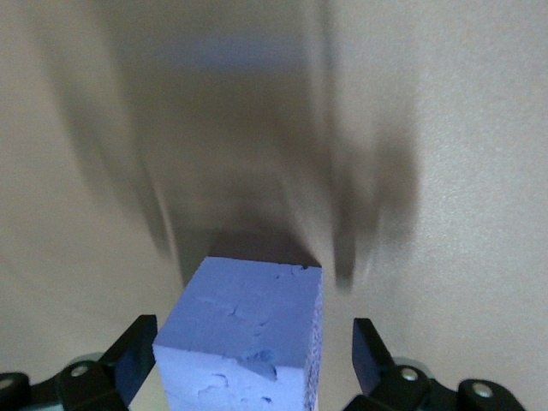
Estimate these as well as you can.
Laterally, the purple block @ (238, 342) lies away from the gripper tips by 0.4 cm left.
